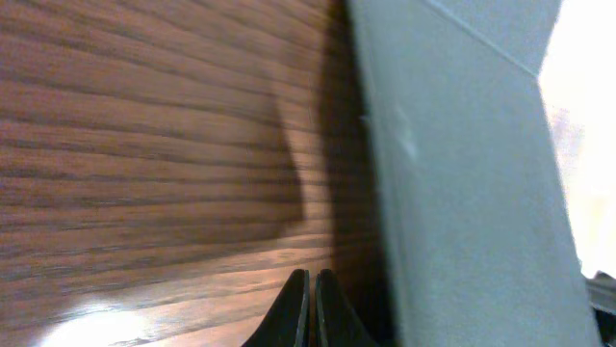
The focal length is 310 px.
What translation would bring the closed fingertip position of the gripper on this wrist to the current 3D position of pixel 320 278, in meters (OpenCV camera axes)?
(0.004, -0.006, -0.011)

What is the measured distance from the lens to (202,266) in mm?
95

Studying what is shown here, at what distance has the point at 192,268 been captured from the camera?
3.65 inches

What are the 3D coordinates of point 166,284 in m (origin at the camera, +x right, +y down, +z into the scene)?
(-0.041, 0.032, 0.089)

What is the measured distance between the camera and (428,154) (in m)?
0.138

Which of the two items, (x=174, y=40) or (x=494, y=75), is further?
(x=494, y=75)

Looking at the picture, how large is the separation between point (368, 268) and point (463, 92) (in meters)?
0.101

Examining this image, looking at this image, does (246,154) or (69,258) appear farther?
(246,154)

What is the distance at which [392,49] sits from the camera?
11.8cm

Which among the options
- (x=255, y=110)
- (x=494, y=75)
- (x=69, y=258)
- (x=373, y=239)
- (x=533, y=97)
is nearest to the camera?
(x=69, y=258)

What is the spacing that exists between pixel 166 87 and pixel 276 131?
0.114 ft

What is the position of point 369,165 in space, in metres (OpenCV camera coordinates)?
(0.025, -0.004, 0.134)

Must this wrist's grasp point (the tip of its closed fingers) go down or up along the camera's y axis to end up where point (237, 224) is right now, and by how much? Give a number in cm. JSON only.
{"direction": "up", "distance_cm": 1.8}

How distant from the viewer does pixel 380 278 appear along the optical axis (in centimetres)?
16.3

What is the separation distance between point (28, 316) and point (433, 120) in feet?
0.490

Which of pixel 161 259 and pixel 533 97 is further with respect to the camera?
pixel 533 97

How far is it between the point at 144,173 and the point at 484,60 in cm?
17.6

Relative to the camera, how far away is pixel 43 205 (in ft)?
0.216

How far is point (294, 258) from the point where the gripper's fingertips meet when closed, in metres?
0.025

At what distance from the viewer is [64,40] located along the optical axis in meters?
0.061

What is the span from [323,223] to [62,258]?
8.3 cm

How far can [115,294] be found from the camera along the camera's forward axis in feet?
0.264

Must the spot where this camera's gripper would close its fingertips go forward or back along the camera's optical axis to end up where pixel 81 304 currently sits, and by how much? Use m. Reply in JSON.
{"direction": "back", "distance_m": 0.020}

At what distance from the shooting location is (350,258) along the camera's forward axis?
143 millimetres

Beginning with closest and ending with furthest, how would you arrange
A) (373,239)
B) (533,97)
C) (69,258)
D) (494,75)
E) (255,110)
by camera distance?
1. (69,258)
2. (255,110)
3. (373,239)
4. (494,75)
5. (533,97)

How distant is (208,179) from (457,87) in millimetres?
128

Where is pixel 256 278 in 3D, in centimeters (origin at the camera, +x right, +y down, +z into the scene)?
(-1.9, 3.7, 11.0)
